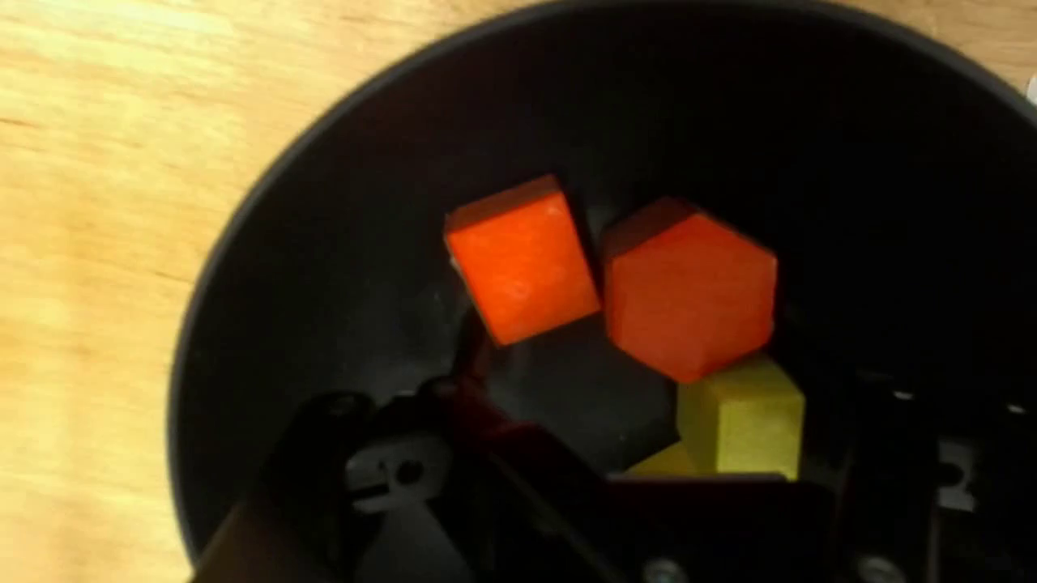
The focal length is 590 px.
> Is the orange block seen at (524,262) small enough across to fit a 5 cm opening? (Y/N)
Y
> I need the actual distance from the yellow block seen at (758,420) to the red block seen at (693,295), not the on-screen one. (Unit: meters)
I'd say 0.031 m.
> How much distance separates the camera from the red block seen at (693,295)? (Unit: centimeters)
Estimated at 13.2 cm.
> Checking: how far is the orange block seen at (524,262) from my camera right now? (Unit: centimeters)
Estimated at 13.5 cm.
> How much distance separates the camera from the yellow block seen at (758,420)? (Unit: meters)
Estimated at 0.132 m.
